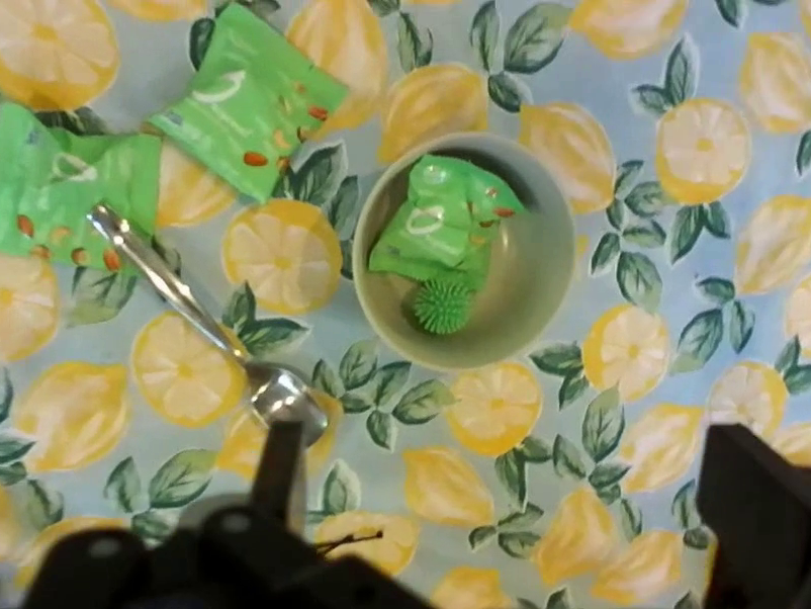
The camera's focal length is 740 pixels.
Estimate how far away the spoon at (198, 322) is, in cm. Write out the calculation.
Actual span: about 19.4 cm
Edge pixels: (96, 230), (321, 434)
Span in the image = sqrt((321 - 96)^2 + (434 - 230)^2) = 304 px
Depth = focal length * actual span / span in the image = 740 * 19.4 / 304 = 47.2 cm
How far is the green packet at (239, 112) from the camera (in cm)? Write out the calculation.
Actual span: about 9.2 cm
Edge pixels: (202, 162), (291, 44)
Span in the image = sqrt((291 - 202)^2 + (162 - 44)^2) = 148 px
Depth = focal length * actual span / span in the image = 740 * 9.2 / 148 = 46.0 cm
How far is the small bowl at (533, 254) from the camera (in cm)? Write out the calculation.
Actual span: about 14.7 cm
Edge pixels: (419, 147), (507, 357)
Span in the image = sqrt((507 - 419)^2 + (357 - 147)^2) = 228 px
Depth = focal length * actual span / span in the image = 740 * 14.7 / 228 = 47.7 cm
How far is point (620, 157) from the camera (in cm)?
52.9
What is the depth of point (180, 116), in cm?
43.6
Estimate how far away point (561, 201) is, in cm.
46.0
